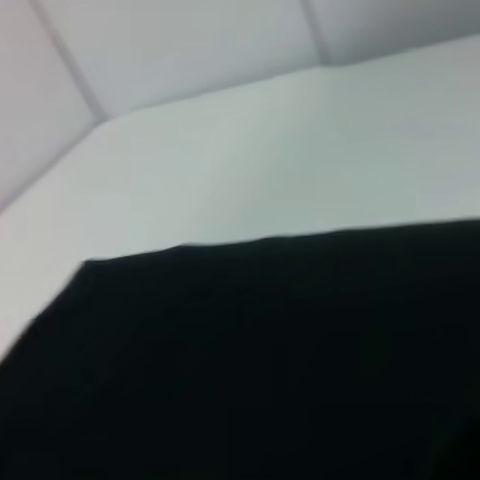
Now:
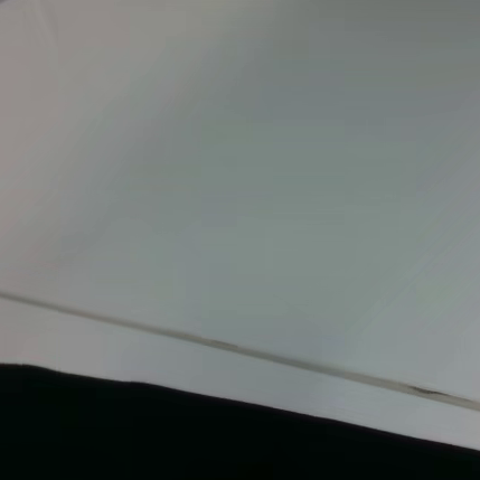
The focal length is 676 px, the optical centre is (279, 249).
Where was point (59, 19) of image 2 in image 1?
[131, 147]
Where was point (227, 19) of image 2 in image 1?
[274, 110]
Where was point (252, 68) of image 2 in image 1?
[302, 150]
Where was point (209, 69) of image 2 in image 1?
[265, 160]
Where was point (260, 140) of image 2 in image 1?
[319, 215]
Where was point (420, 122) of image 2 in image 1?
[463, 164]
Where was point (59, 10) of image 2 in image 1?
[130, 139]
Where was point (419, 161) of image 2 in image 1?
[467, 202]
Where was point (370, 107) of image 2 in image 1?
[415, 161]
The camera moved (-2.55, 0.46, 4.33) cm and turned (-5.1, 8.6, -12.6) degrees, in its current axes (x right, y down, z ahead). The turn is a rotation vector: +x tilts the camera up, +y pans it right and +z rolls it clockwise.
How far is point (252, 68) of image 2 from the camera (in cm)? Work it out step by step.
In image 1: (302, 150)
Lens distortion: small
With the camera's turn undone = (302, 150) rotated by (5.1, -8.6, 12.6) degrees = (229, 84)
Parallax in x = 229 − 252 = -23 px
Pixels from centre = 229 − 279 = -50 px
Depth = (focal length × move right − pixels from centre × move ahead) ÷ parallax = (676 × (-2.55) − (-50) × 4.33) ÷ (-23) = (-1723.8 − (-216.5)) ÷ (-23) = -1507.3 ÷ (-23) = 65.5 cm
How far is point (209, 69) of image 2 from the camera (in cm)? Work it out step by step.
In image 1: (265, 160)
Lens distortion: small
With the camera's turn undone = (265, 160) rotated by (5.1, -8.6, 12.6) degrees = (189, 85)
Parallax in x = 189 − 209 = -20 px
Pixels from centre = 189 − 279 = -90 px
Depth = (focal length × move right − pixels from centre × move ahead) ÷ parallax = (676 × (-2.55) − (-90) × 4.33) ÷ (-20) = (-1723.8 − (-389.7)) ÷ (-20) = -1334.1 ÷ (-20) = 66.7 cm
